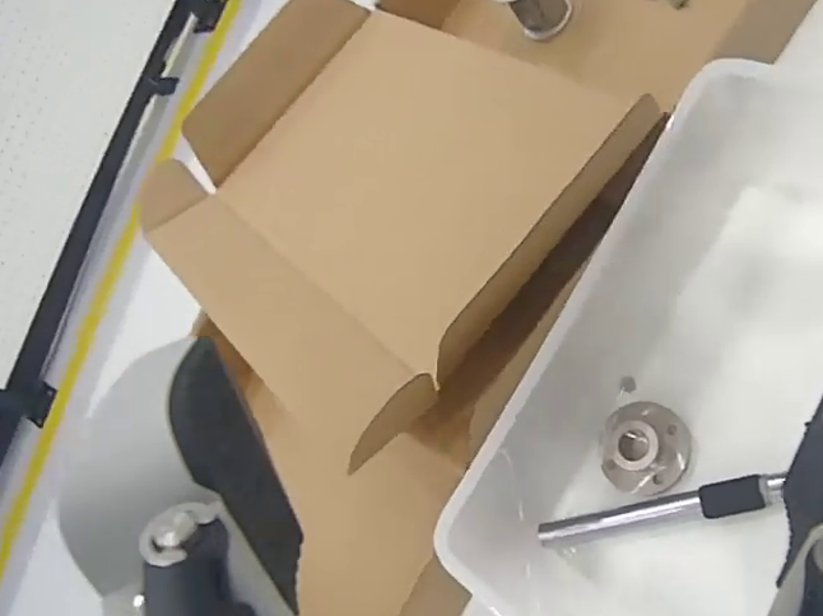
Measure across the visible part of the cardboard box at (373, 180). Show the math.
True span ≈ 25.5 cm
Endpoints: (238, 351), (479, 47)
Span in pixels = sqrt((479 - 238)^2 + (351 - 47)^2) = 388 px
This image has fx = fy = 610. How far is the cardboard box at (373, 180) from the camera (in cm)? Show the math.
Depth = focal length * true span / span in pixels = 610 * 25.5 / 388 = 40.1 cm
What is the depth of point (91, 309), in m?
1.890
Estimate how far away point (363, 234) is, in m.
0.395
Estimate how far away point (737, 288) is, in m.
0.374
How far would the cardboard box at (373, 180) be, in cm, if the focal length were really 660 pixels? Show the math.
Depth = focal length * true span / span in pixels = 660 * 25.5 / 388 = 43.4 cm
